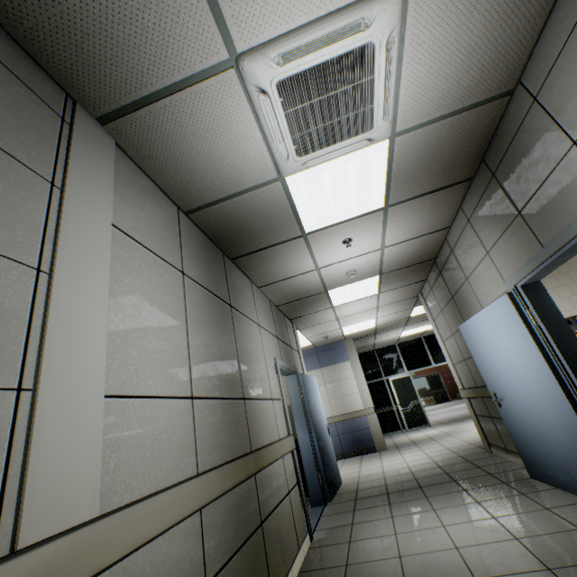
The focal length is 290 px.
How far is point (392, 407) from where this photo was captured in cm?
1138

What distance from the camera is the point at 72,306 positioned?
1.29m

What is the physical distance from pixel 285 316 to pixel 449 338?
3290mm

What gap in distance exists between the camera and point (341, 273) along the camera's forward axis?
15.6ft

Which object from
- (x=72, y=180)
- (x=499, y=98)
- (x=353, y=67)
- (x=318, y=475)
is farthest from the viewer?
(x=318, y=475)

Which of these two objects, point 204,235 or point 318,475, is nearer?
point 204,235

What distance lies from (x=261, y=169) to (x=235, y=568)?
2929mm

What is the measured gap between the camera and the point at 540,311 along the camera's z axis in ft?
9.55

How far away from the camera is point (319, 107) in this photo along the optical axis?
6.67 ft

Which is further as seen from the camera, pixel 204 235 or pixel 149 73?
pixel 204 235

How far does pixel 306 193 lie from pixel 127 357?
2133mm

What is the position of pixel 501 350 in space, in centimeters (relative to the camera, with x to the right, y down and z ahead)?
(259, 75, 350)

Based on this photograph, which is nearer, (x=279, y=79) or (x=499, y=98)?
(x=279, y=79)

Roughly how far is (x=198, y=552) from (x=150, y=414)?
0.83 m

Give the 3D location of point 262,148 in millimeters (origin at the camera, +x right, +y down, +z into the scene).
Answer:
(-205, -1116, 2297)

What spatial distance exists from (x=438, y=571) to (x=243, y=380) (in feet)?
7.24

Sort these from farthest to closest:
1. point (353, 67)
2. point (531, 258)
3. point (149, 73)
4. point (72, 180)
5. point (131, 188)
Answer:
point (531, 258) → point (131, 188) → point (353, 67) → point (149, 73) → point (72, 180)

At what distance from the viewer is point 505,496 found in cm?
336

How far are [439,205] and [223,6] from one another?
306 centimetres

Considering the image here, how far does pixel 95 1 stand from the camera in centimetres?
137

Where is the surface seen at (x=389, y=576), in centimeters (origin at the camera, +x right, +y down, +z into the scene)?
(83, 238, 238)

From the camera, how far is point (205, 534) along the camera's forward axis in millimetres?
1717

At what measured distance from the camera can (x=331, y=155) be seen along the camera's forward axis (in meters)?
2.44
